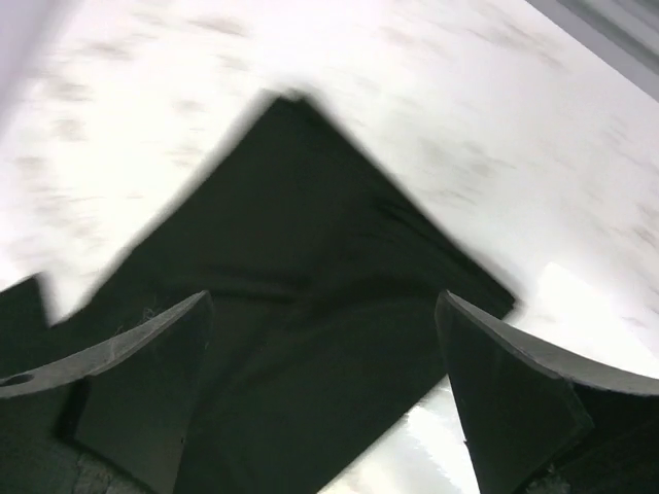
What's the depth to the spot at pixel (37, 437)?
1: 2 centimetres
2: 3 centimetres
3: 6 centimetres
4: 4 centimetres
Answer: 3
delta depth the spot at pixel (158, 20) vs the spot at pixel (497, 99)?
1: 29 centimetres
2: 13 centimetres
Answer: 2
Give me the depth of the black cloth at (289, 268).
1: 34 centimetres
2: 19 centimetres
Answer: 1
